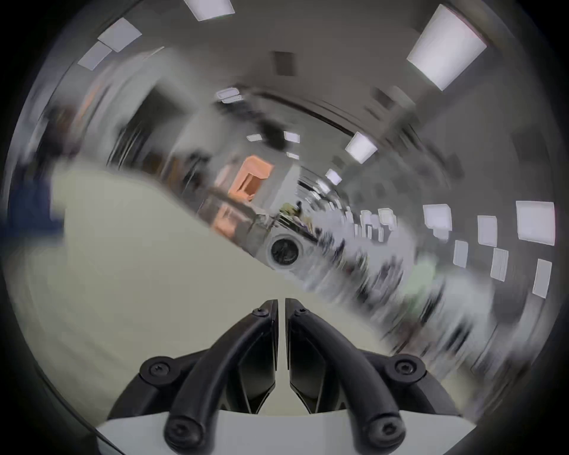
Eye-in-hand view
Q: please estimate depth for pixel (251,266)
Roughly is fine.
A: 33 in.
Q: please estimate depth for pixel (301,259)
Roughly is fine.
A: 83 in.
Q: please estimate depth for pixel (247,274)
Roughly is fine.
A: 29 in.
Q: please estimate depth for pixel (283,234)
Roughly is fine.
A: 82 in.
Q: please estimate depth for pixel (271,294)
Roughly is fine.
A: 28 in.
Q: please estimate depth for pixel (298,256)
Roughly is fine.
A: 83 in.
